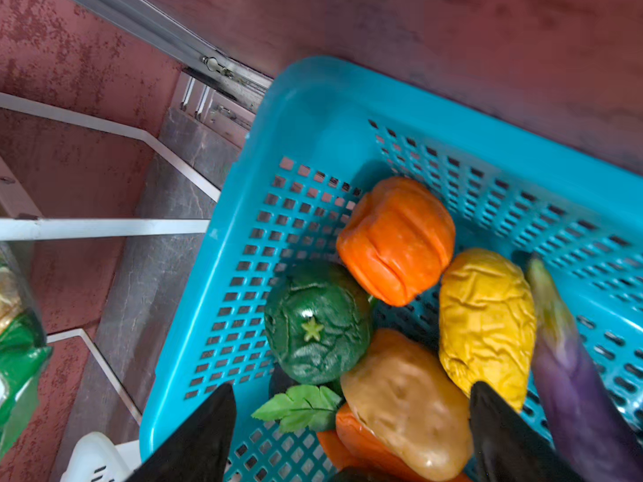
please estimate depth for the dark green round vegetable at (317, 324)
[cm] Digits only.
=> 16.5
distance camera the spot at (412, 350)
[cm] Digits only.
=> 18.2
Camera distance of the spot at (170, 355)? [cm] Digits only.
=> 19.4
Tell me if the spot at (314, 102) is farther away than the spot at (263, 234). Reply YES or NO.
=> NO
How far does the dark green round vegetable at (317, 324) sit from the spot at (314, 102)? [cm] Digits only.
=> 10.9
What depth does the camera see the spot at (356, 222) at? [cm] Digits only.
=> 17.4
